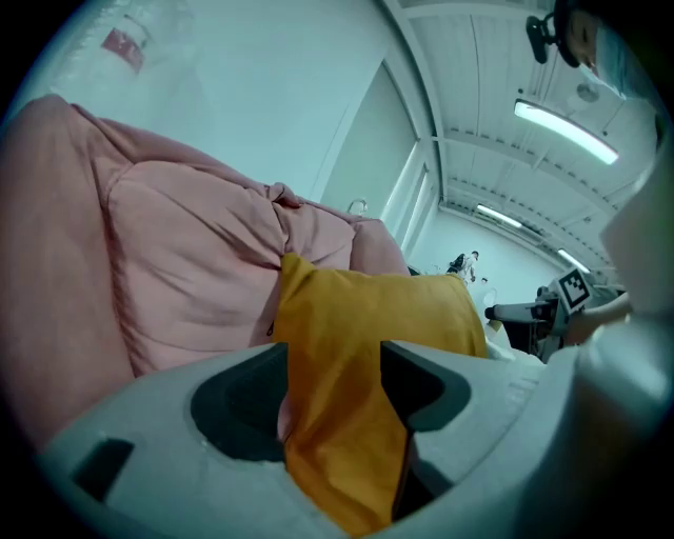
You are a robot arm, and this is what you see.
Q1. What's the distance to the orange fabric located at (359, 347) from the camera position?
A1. 14.9 cm.

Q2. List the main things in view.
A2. Yellow cloth, pink fabric, gripper jaws, ceiling lights, a black-and-white square marker, part of a person

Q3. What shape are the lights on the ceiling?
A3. They are long and narrow, like straight bars.

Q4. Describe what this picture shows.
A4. A gripper with dark pads holds a mustard-yellow cloth in front of a pink padded piece of fabric, in a room with a white ceiling and bright lights, while part of a person and another gripper-like device are visible on the right.

